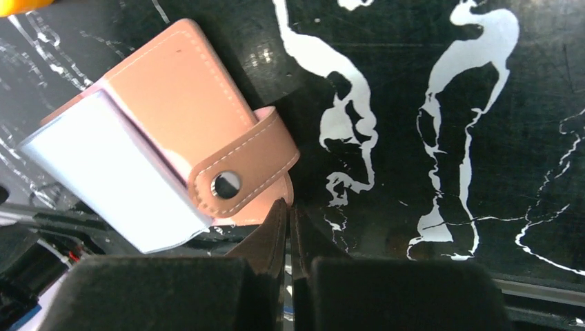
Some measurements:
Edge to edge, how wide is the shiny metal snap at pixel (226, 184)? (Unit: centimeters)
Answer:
1.0 centimeters.
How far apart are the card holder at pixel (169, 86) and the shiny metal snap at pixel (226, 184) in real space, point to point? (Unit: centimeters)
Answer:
5.0 centimeters.
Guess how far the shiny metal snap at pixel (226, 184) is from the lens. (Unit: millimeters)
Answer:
104 millimeters.
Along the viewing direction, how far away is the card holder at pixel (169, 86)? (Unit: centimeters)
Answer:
12.1 centimeters.
